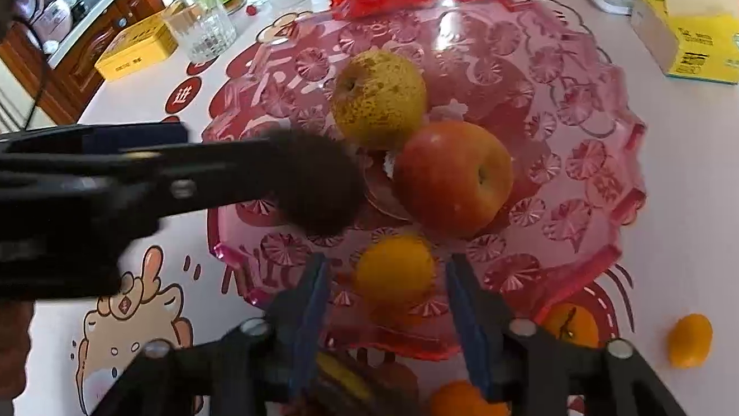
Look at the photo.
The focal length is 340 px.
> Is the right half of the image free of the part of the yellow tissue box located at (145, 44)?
Yes
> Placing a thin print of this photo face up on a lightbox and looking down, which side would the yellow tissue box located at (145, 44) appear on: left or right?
Left
